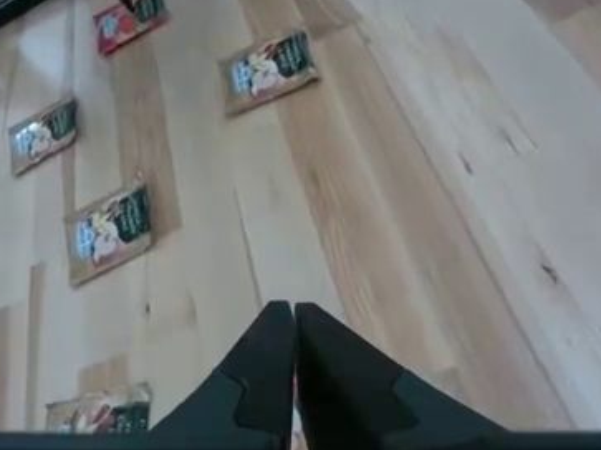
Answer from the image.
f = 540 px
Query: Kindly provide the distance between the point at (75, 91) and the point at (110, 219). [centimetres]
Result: ~17.5 cm
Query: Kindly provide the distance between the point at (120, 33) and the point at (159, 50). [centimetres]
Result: ~6.3 cm
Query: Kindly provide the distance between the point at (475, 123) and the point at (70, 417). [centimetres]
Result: ~30.3 cm
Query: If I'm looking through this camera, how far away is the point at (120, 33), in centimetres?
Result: ~50.7 cm
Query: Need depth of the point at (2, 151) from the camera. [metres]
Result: ~0.486 m
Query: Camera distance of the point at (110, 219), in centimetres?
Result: ~38.8 cm
